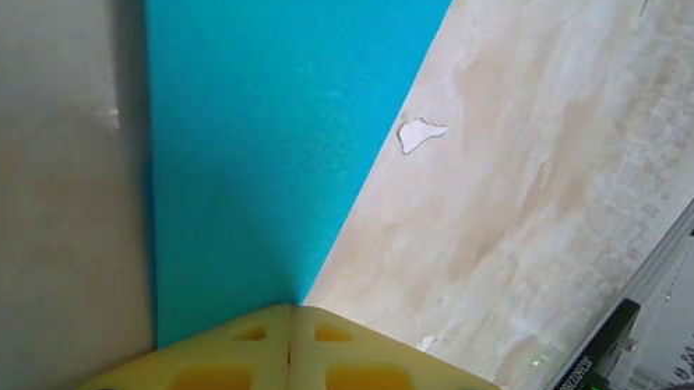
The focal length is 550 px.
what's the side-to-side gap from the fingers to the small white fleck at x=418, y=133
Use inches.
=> right: 1.0 in
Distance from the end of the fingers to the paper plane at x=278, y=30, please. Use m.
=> about 0.055 m
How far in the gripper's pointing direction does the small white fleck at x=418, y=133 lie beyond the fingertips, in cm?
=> about 2.3 cm
